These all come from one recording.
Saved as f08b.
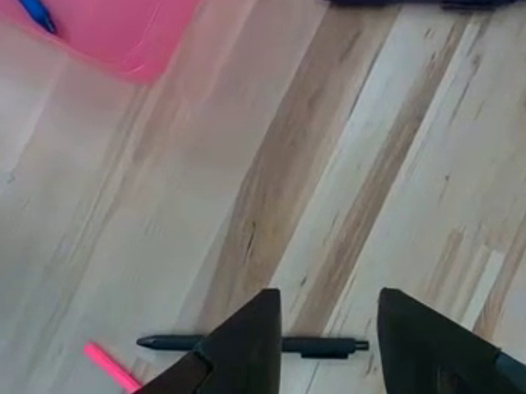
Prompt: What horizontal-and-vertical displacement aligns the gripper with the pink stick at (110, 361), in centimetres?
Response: Left: 12.7 centimetres, down: 13.0 centimetres

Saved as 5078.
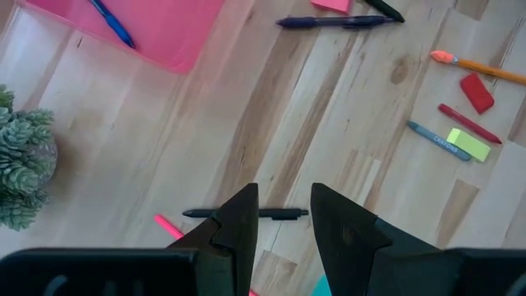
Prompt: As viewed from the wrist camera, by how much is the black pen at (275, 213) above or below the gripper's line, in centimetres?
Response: Down: 12.2 centimetres

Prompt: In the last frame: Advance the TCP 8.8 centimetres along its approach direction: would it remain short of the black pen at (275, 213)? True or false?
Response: True

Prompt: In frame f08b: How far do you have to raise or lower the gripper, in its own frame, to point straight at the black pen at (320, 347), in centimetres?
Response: Down: 12.3 centimetres

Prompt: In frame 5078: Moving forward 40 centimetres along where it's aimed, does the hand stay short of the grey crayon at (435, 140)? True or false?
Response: False

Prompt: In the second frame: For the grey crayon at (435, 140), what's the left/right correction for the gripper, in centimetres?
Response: Right: 19.7 centimetres

